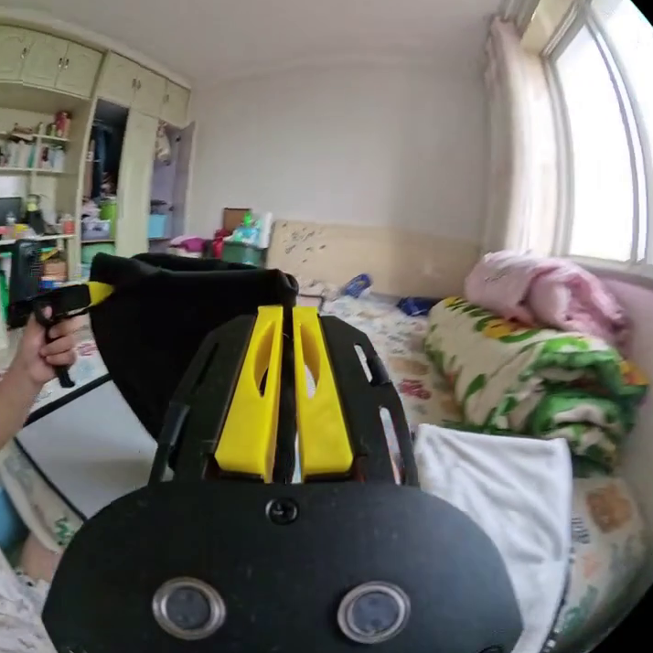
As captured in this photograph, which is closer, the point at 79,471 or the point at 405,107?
the point at 79,471

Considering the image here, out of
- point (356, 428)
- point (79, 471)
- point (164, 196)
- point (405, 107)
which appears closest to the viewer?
point (356, 428)

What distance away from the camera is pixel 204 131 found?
2.751 metres

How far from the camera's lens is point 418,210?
2.528 m

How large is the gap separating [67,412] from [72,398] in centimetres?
7.5

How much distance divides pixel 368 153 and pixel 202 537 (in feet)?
10.367

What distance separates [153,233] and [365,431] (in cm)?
408.6

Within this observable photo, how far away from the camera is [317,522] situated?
45 millimetres

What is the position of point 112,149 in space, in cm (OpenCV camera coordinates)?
(-260.6, -223.2, 199.2)

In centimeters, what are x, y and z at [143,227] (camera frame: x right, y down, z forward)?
(-244.0, -133.5, 271.5)

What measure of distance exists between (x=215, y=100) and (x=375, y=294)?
3.575 meters

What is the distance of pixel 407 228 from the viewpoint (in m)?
2.608

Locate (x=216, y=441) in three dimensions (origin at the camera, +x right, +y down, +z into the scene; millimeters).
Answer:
(-29, 31, 61)

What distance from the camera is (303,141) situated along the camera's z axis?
257.7 centimetres

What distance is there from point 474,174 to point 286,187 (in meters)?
2.155

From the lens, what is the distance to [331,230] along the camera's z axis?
2802mm

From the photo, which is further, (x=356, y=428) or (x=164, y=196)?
(x=164, y=196)

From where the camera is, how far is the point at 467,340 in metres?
0.963

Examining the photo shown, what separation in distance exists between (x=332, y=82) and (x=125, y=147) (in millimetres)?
2721

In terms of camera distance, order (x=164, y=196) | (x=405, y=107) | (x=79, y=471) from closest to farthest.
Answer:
(x=79, y=471) → (x=405, y=107) → (x=164, y=196)

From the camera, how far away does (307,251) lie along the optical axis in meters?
2.876

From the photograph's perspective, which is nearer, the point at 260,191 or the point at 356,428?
the point at 356,428

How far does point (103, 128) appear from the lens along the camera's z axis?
1750 mm
